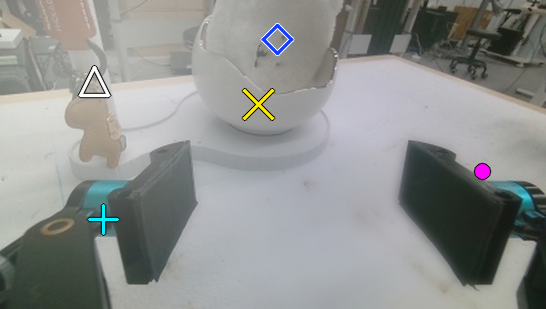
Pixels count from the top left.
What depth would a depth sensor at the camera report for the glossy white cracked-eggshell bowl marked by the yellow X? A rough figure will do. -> approximately 23 cm
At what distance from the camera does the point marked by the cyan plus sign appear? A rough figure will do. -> approximately 7 cm
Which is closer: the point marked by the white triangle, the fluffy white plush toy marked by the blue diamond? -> the point marked by the white triangle
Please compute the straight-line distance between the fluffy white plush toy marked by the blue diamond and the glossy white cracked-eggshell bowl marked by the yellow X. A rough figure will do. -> approximately 6 cm
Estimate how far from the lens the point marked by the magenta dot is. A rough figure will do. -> approximately 29 cm
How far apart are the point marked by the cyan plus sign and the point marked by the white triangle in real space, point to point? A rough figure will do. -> approximately 16 cm
